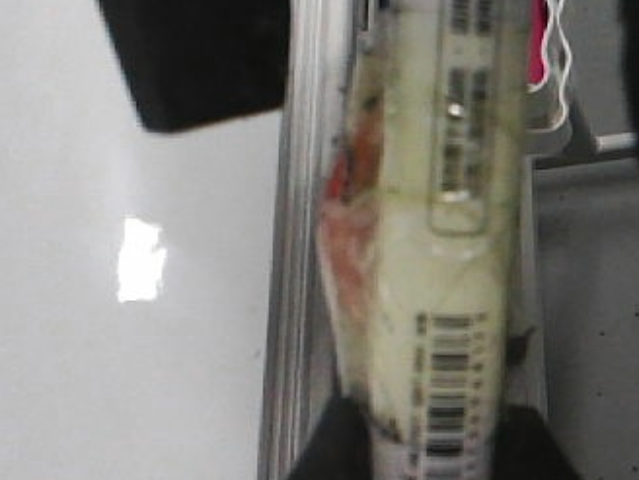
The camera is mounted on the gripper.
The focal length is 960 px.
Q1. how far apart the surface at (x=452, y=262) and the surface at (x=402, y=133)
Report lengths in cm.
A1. 1.4

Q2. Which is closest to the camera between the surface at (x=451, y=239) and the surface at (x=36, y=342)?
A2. surface at (x=451, y=239)

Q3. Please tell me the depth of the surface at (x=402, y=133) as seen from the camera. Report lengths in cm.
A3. 9.1

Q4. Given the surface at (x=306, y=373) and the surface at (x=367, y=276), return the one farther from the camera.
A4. surface at (x=306, y=373)

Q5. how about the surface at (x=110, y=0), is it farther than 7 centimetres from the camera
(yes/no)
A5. Yes.

